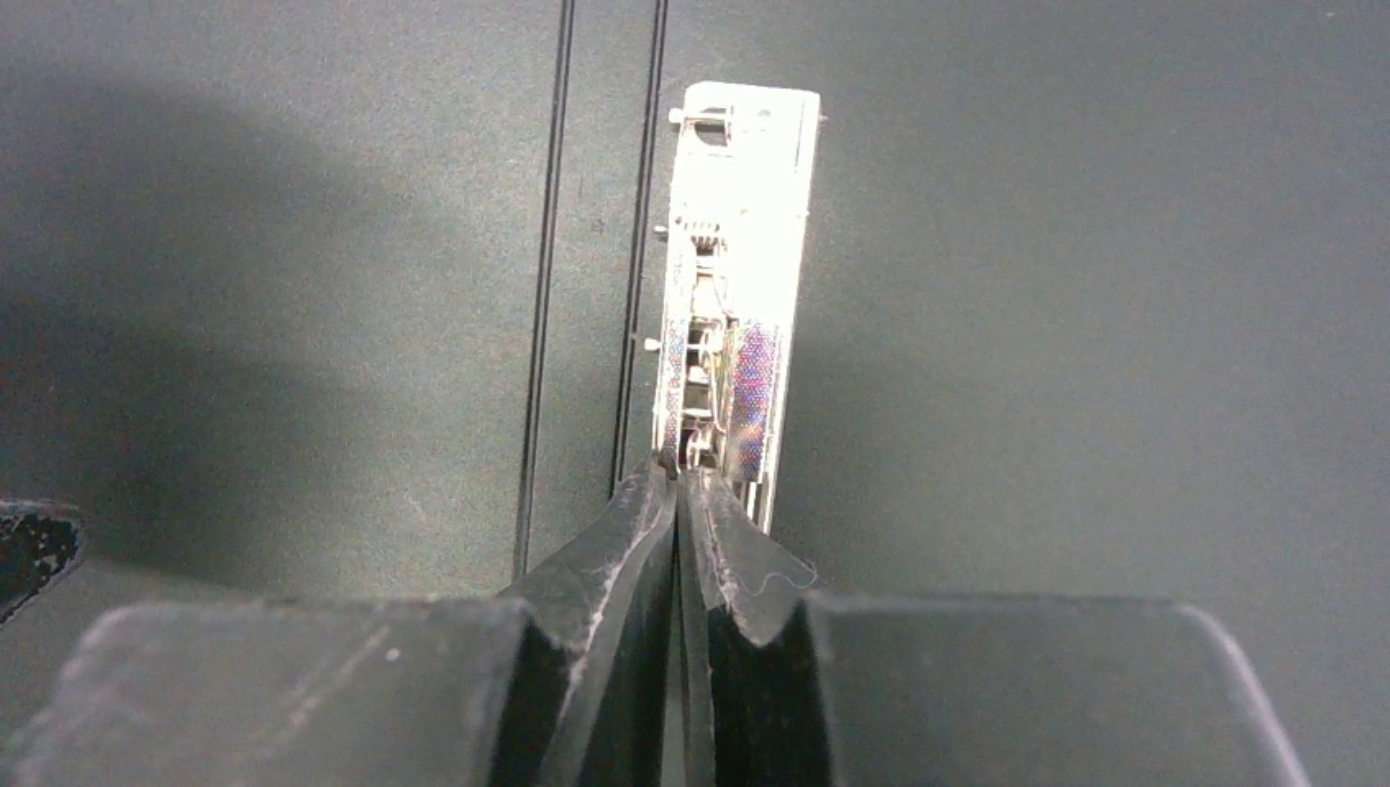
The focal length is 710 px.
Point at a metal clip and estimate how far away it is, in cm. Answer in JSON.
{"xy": [733, 277], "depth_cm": 15.1}
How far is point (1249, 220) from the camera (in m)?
0.16
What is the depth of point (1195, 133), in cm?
15.6
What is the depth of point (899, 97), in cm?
15.4
